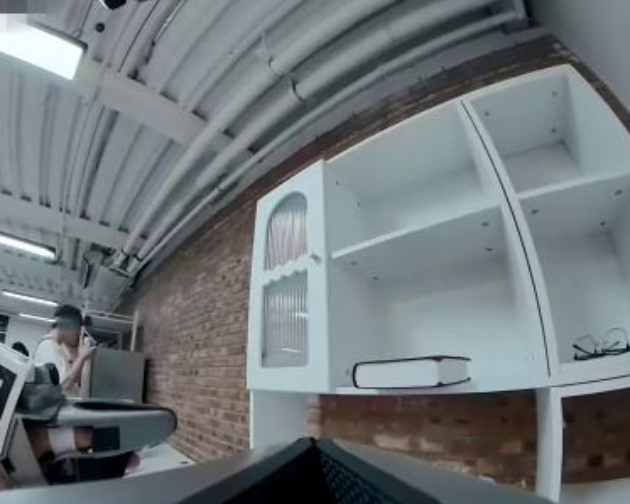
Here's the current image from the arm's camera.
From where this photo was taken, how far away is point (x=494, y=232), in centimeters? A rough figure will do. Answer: Around 49cm.
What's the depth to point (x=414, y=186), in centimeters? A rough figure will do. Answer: 81cm or so.
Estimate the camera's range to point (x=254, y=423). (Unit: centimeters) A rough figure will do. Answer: It's 59cm away.
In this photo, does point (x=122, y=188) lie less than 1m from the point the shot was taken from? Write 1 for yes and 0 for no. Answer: 0
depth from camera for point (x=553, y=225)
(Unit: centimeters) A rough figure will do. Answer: 44cm.
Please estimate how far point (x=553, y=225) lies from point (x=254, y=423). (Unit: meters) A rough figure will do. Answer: Roughly 0.88m.
